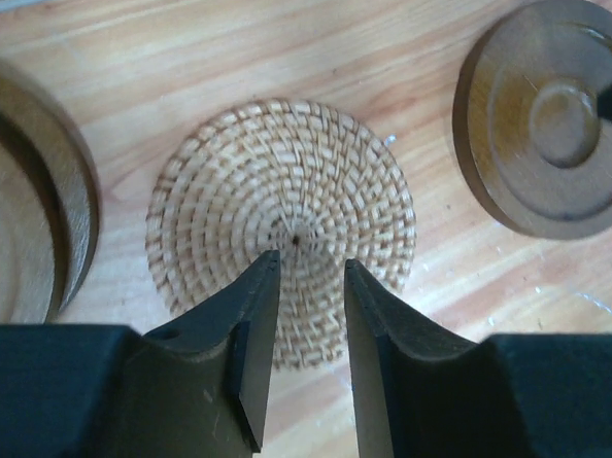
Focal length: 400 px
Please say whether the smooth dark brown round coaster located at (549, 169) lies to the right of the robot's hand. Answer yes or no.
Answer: yes
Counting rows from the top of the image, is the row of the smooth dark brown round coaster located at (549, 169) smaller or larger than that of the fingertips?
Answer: The row number is smaller for the smooth dark brown round coaster located at (549, 169).
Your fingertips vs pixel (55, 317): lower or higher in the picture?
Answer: In the picture, the fingertips appear higher than pixel (55, 317).
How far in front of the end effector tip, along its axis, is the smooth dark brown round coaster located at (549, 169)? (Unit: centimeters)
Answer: 5.4 cm more.
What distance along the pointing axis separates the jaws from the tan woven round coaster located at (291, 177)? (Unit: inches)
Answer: 1.3 in.
